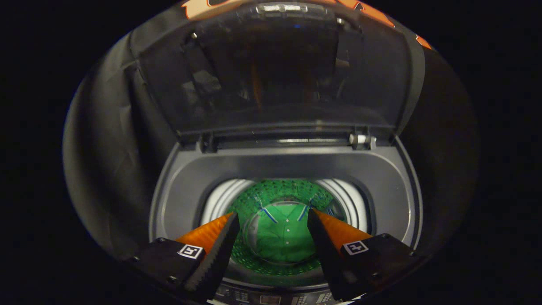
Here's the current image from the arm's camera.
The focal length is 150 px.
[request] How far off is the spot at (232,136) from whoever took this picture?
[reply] 18.9 cm.
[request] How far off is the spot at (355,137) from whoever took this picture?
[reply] 16.2 cm.
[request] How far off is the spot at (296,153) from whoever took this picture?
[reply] 16.7 cm.
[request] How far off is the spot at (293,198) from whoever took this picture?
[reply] 20.6 cm.
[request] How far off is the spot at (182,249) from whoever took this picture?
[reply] 5.8 cm.
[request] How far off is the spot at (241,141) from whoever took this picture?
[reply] 18.9 cm.
